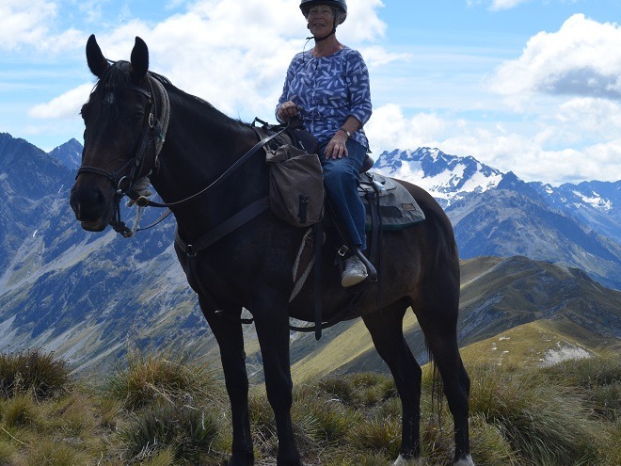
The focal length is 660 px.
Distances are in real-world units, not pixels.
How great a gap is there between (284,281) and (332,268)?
0.71 meters

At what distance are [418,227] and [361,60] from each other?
222 cm

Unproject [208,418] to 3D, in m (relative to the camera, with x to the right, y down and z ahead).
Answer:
(-1.22, 2.23, 8.20)

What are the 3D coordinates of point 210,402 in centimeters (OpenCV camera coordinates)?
(-136, 231, 931)

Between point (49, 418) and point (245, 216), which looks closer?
point (245, 216)

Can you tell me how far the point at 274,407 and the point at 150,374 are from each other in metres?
3.32

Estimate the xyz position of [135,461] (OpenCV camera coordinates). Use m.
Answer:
(-1.91, 2.51, 7.57)

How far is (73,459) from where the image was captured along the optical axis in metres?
6.64

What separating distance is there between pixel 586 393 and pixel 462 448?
4.81 m

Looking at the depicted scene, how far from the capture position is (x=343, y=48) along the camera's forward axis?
7749mm

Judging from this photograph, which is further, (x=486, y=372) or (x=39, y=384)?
(x=486, y=372)

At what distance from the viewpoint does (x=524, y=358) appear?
71923 mm

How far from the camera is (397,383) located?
8882mm

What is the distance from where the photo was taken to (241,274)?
21.7ft

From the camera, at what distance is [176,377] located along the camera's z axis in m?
9.73

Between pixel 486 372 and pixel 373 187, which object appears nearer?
pixel 373 187

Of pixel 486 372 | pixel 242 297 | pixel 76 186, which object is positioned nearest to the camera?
pixel 76 186

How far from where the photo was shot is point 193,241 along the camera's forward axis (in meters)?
6.76

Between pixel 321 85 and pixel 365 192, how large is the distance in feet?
4.45

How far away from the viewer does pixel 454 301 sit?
8.71 m

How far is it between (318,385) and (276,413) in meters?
5.45

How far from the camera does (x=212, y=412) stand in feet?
27.8

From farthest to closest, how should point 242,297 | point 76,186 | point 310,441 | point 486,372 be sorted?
point 486,372 → point 310,441 → point 242,297 → point 76,186
